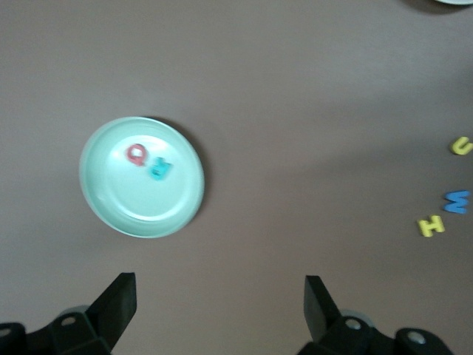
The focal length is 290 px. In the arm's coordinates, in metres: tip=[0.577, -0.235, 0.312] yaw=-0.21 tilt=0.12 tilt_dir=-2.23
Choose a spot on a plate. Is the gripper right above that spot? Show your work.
Plate: at (142, 173)
Where the gripper would land: (242, 180)
Error right in the image ~ -0.167 m
Error up in the image ~ 0.013 m
Image right, in the arm's axes = (cos(yaw), sin(yaw)) = (cos(-0.21), sin(-0.21)) = (0.978, -0.208)
Image up, in the arm's axes = (-sin(yaw), cos(yaw)) = (0.208, 0.978)
Move = error right * image right + error up * image up = -0.167 * (0.978, -0.208) + 0.013 * (0.208, 0.978) = (-0.161, 0.047) m
New position = tip + move = (0.577, -0.235) + (-0.161, 0.047) = (0.416, -0.188) m
Distance to move = sqrt((-0.161)**2 + 0.047**2) = 0.168 m
Lined up (within 0.02 m)? 0.168 >= 0.02, so no
